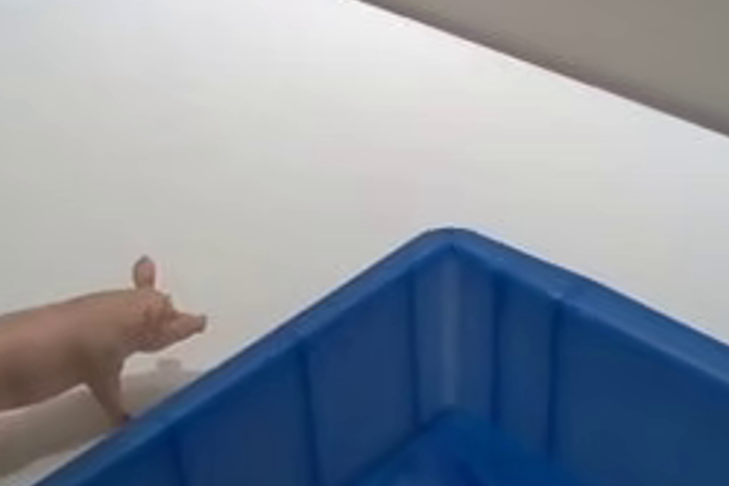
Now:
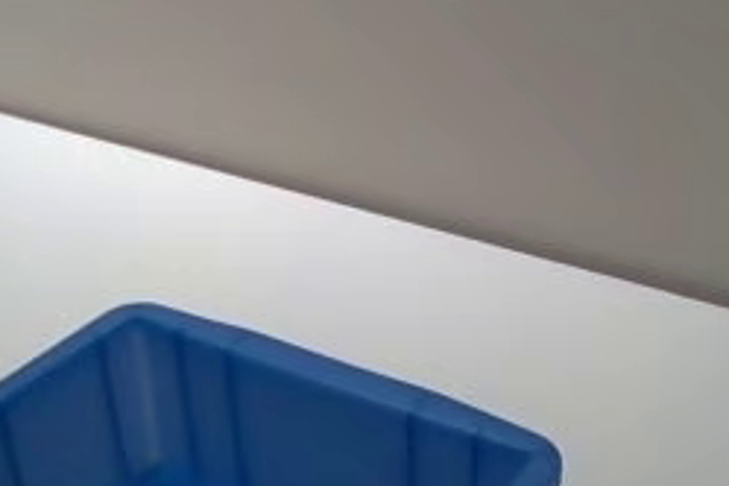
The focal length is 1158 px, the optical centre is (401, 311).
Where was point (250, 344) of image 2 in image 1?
[587, 296]
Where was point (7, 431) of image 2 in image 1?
[306, 372]
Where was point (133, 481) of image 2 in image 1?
[422, 426]
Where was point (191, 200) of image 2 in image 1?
[480, 91]
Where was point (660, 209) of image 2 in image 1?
out of view
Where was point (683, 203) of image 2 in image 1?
out of view
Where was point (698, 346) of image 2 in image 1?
out of view
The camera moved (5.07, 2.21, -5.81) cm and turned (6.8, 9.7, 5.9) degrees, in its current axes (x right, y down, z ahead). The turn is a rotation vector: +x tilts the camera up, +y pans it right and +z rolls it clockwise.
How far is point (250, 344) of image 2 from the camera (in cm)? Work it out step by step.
Match in image 1: (587, 296)
Lens distortion: small
Corrected for the turn = (587, 296) rotated by (-6.8, -9.7, -5.9) degrees = (394, 424)
Parallax in x = 394 − 250 = 144 px
Pixels from centre = 394 − 401 = -7 px
Depth = (focal length × move right − pixels from centre × move ahead) ÷ parallax = (1158 × 5.07 − (-7) × (-5.81)) ÷ 144 = (5871.06 − 40.67) ÷ 144 = 5830.39 ÷ 144 = 40.5 cm
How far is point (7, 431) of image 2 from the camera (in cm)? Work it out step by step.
Match in image 1: (306, 372)
Lens distortion: small
Corrected for the turn = (306, 372) rotated by (-6.8, -9.7, -5.9) degrees = (116, 536)
Parallax in x = 116 − 7 = 109 px
Pixels from centre = 116 − 401 = -285 px
Depth = (focal length × move right − pixels from centre × move ahead) ÷ parallax = (1158 × 5.07 − (-285) × (-5.81)) ÷ 109 = (5871.06 − 1655.85) ÷ 109 = 4215.21 ÷ 109 = 38.7 cm
